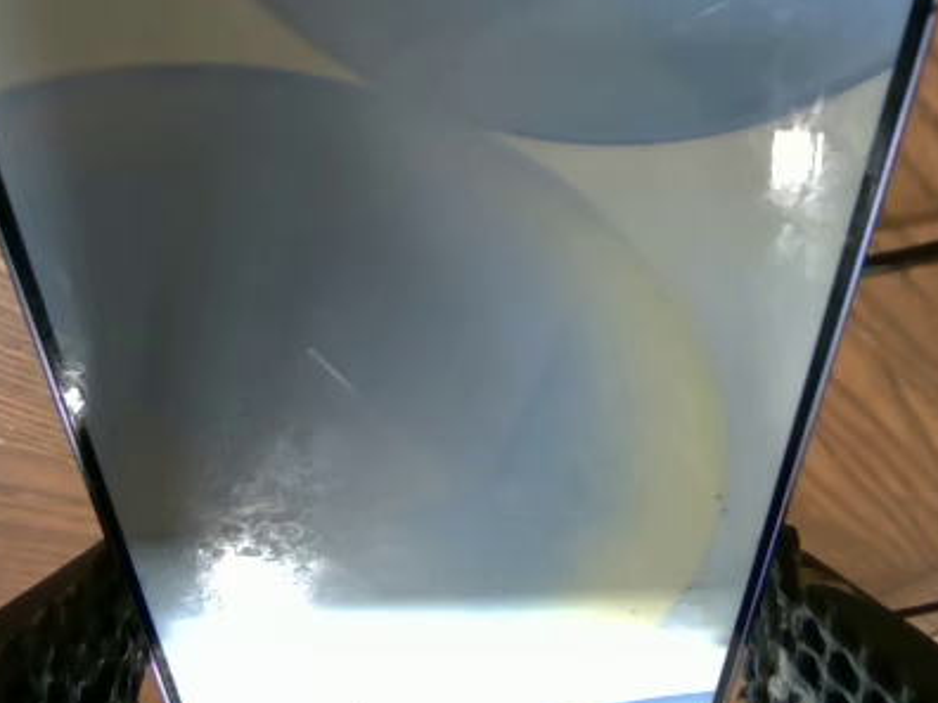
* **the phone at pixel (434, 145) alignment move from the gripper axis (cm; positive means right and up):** 0, 6
